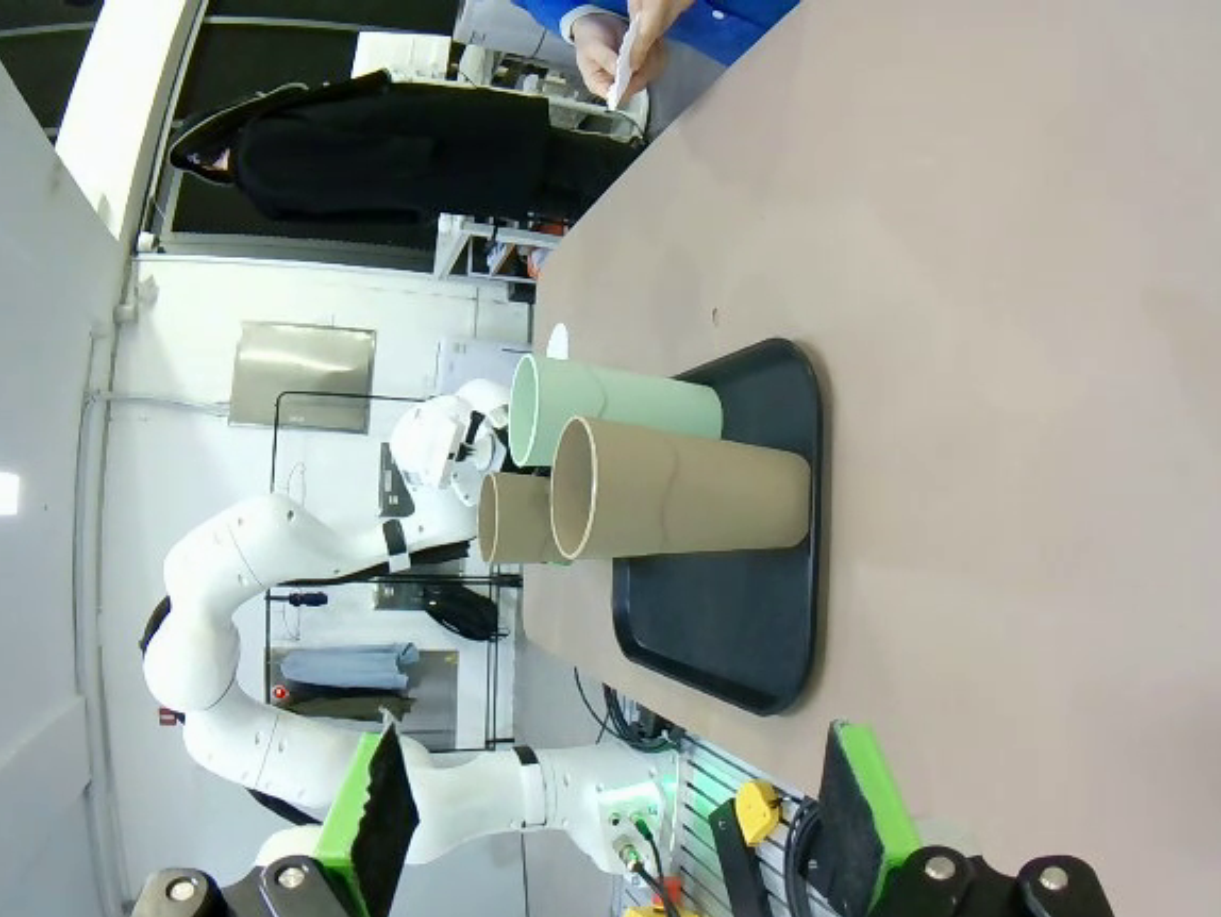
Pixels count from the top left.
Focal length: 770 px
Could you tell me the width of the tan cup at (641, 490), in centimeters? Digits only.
7.0
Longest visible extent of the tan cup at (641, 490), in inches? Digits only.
6.6
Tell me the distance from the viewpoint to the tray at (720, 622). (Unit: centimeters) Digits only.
60.6
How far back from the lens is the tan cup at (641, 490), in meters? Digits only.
0.434
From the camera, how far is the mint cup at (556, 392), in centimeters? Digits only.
54.6
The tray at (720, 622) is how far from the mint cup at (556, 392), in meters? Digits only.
0.221
